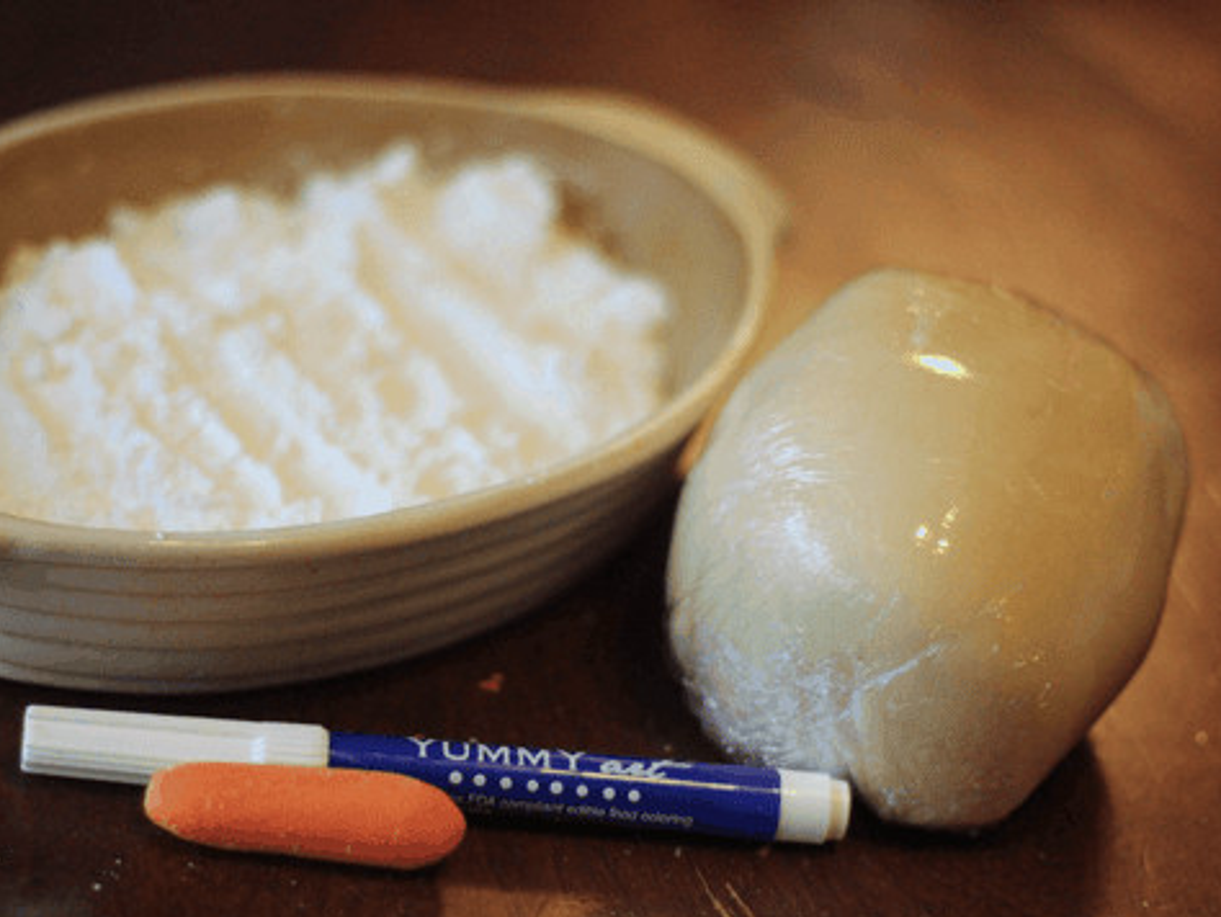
For the ball of dough at (926, 544) versus the white powder in bowl at (284, 354), closer to the camera is the ball of dough.
The food marker at (454, 768) is at a depth of 35.7 centimeters.
In camera coordinates, the white marker cap at (155, 743) has a depth of 35.5 centimeters.
The z-distance from the camera to the point at (217, 652) is 36.9 centimeters.
Relative to the camera, the point at (186, 549) sits at a depth of 34.5 centimeters.
Seen from the camera, the point at (315, 488) lies at a depth of 39.3 centimeters.
The point at (534, 503) appears at a camera distance of 36.4 centimeters.
The distance separating the food marker at (454, 768) and the ball of dough at (926, 544) is roughly 8.6 centimeters.
